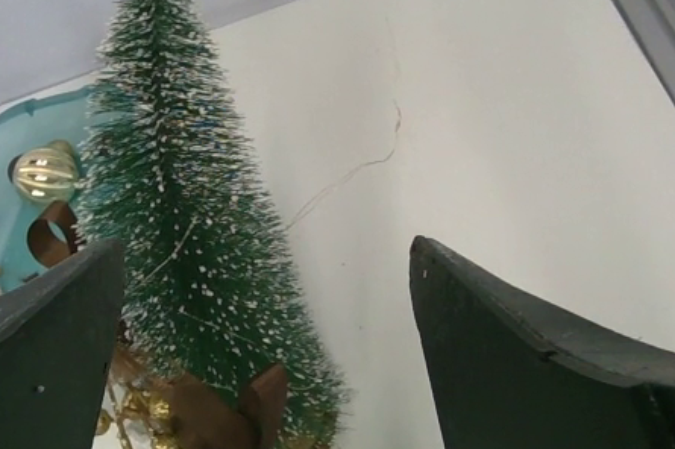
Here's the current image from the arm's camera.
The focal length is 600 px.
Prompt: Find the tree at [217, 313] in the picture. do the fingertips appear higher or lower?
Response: higher

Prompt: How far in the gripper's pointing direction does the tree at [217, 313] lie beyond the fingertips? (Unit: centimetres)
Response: 3.5 cm

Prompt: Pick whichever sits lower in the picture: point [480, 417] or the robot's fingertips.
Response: point [480, 417]

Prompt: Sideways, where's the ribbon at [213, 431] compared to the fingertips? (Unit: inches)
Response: left: 0.9 in

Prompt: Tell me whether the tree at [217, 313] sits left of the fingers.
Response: yes

